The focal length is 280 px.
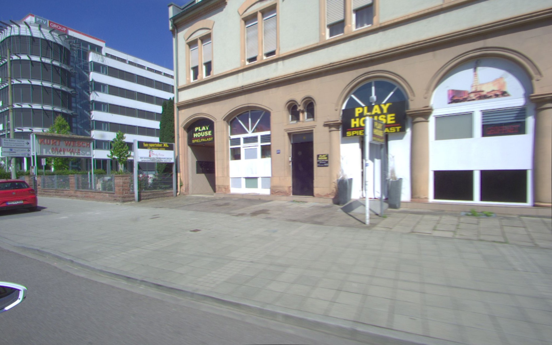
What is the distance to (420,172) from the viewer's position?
8.81 meters

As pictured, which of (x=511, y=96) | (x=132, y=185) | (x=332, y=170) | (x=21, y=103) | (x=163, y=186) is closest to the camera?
(x=511, y=96)

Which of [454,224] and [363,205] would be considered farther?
[363,205]

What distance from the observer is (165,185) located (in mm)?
16252

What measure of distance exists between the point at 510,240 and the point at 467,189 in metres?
3.04

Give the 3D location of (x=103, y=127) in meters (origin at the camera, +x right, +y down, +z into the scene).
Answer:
(-30.14, -8.38, 49.21)

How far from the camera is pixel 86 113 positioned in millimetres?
47240

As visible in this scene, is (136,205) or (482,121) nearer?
(482,121)

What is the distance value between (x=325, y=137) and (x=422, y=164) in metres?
3.45

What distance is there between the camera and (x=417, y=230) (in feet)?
20.8

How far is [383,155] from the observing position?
9459 mm

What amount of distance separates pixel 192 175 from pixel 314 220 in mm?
10864

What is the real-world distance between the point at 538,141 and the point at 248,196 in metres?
9.74

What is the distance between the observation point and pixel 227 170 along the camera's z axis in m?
14.0

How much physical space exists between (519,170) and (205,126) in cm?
1280

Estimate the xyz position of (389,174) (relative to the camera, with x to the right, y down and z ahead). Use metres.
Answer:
(3.74, -0.09, 9.36)

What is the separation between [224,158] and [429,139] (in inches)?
368

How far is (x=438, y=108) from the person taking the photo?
8.51 meters

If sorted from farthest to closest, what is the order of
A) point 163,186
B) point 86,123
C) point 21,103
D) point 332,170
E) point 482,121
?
point 86,123 > point 21,103 > point 163,186 > point 332,170 > point 482,121

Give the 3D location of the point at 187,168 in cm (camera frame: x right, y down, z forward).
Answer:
(-517, -51, 1634)

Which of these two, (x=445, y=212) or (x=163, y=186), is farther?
(x=163, y=186)

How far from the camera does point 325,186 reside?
9.91 metres

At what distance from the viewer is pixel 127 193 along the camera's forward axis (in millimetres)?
14078
